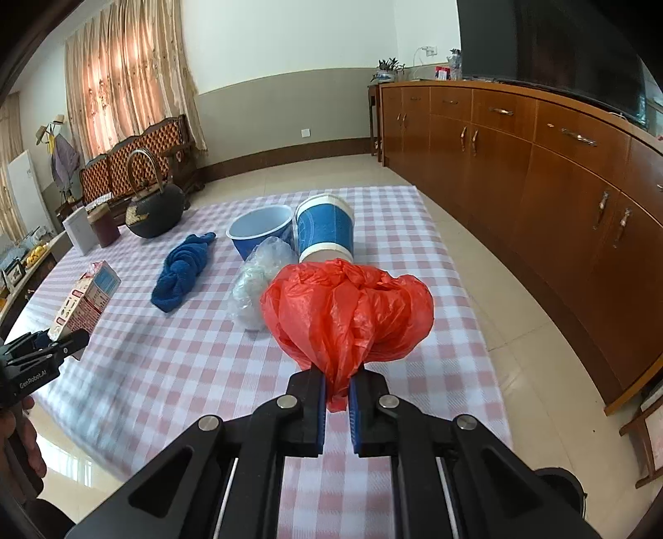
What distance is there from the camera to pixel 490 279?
0.893 metres

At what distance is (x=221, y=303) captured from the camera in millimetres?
263

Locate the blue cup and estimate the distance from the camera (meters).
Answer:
(324, 229), 0.242 meters

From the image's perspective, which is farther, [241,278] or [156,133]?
[156,133]

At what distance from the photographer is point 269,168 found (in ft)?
7.775

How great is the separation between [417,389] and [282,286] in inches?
4.93

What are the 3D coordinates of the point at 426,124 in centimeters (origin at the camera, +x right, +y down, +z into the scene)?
(54.5, -95.9, 122.3)

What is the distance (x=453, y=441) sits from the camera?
5.9cm

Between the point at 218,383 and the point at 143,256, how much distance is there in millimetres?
353

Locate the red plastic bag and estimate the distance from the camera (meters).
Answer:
(347, 306), 0.102 meters

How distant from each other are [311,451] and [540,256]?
3.322 ft

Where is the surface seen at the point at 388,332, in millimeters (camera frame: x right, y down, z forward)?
(22, 20, 103)

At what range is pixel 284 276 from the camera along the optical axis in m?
0.123

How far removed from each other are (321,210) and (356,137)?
2.531 m

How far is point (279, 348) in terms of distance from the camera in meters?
0.211

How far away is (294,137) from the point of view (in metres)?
2.227

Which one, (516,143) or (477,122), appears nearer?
(516,143)

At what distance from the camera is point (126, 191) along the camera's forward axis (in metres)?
1.829

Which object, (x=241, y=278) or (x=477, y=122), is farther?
(x=477, y=122)
